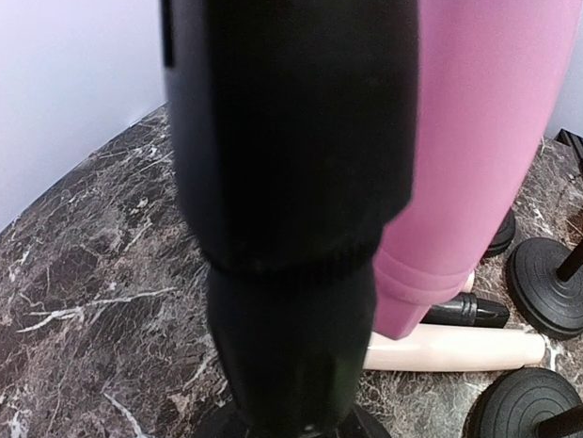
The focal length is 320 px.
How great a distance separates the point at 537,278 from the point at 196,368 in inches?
11.67

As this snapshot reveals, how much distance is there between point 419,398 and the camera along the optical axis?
0.617 feet

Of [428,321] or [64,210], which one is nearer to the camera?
[428,321]

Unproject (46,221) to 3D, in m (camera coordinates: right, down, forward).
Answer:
(-0.296, 0.003, 0.313)

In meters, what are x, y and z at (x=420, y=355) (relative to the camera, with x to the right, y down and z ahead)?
(0.085, 0.089, 0.187)

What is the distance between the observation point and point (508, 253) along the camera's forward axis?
273 millimetres

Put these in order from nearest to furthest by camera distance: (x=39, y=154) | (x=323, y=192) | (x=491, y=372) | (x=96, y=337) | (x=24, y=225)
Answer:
1. (x=323, y=192)
2. (x=491, y=372)
3. (x=96, y=337)
4. (x=24, y=225)
5. (x=39, y=154)

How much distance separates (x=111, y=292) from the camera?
0.25 metres

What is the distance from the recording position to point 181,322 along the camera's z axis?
234 millimetres

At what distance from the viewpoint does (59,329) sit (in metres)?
0.22

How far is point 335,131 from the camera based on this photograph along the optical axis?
1.23 inches

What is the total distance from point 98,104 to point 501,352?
0.58 meters

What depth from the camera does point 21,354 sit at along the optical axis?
0.20 meters

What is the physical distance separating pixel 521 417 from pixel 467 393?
0.05 metres

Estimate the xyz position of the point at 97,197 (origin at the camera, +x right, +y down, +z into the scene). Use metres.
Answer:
(-0.234, -0.027, 0.341)

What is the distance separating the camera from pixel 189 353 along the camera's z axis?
8.50 inches

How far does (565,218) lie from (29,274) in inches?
24.68

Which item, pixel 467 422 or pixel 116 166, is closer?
pixel 467 422

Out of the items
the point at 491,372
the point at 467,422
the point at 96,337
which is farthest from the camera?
the point at 96,337

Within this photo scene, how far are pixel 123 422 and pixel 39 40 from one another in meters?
0.45

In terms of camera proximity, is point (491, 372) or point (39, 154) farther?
point (39, 154)

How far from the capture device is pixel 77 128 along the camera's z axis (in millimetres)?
403

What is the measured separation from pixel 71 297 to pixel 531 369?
0.39 meters
